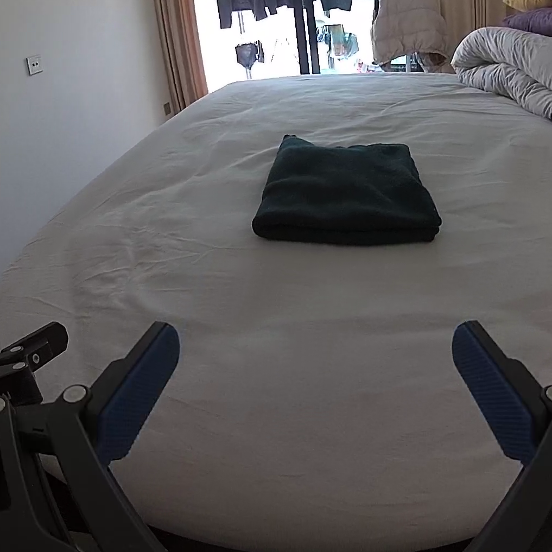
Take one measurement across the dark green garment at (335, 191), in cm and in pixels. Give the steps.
True span ≈ 24.6 cm
Endpoints: (264, 186), (431, 198)
Span in the image = √((431 - 264)² + (198 - 186)²) = 167 px
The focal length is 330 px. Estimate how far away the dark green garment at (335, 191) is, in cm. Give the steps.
Distance = focal length × true span / span in the image = 330 × 24.6 / 167 = 48.6 cm
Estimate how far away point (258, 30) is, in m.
3.12
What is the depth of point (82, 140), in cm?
131.0
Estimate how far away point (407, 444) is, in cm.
21.9
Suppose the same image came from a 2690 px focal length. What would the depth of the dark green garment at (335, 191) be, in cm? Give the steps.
Distance = focal length × true span / span in the image = 2690 × 24.6 / 167 = 396.3 cm
